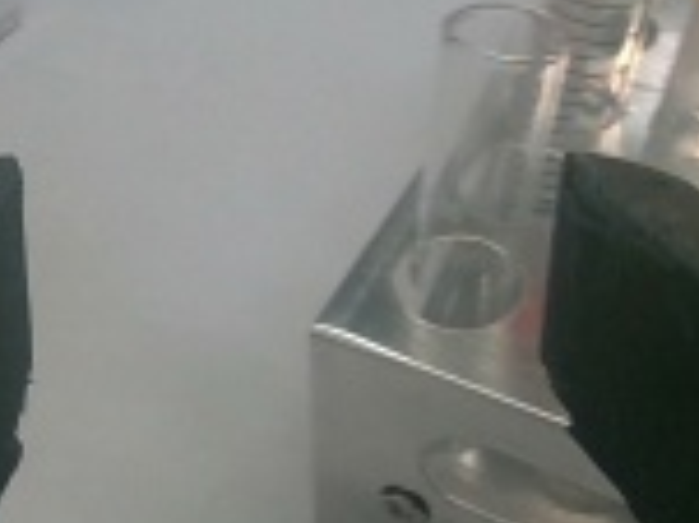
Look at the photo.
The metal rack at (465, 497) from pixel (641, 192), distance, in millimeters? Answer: It's about 72 millimeters.
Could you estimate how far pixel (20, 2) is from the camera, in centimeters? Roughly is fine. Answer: Its depth is about 33 centimeters.
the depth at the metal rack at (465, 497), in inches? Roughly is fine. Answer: Roughly 6 inches from the viewpoint.
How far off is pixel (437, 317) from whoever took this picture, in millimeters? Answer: I'd say 145 millimeters.
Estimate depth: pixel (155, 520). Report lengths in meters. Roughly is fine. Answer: I'd say 0.20 meters.
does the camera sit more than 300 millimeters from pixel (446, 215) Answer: No
